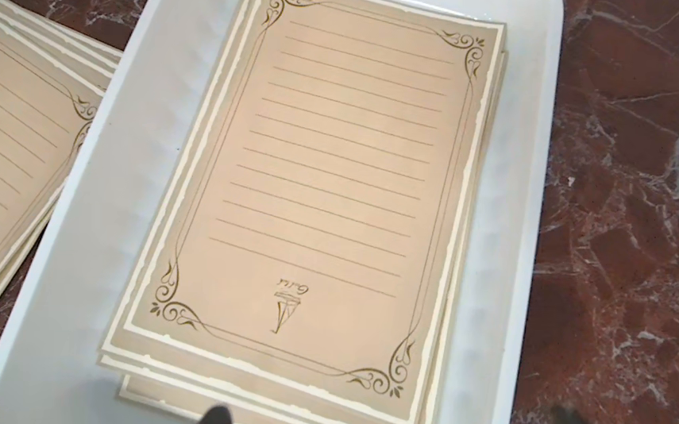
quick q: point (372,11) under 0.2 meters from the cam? no
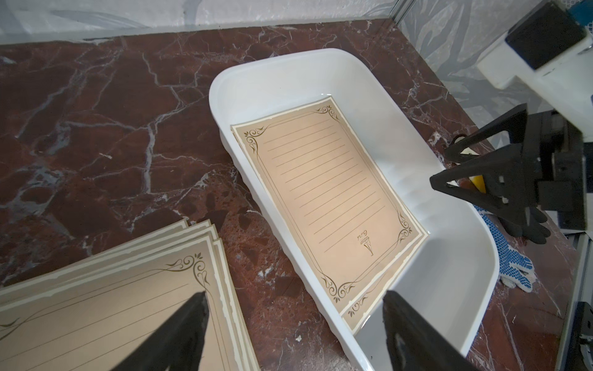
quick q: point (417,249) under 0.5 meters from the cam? yes
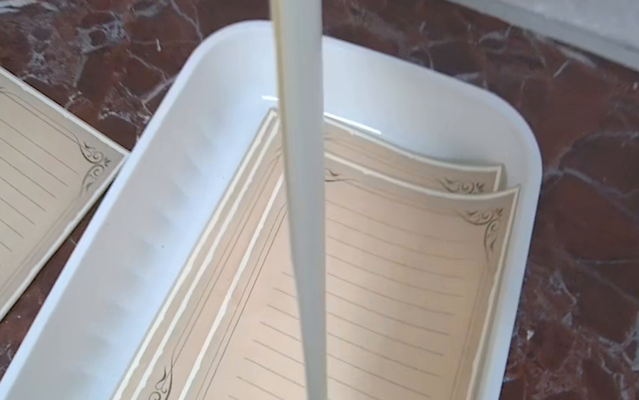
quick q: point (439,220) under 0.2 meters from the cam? no
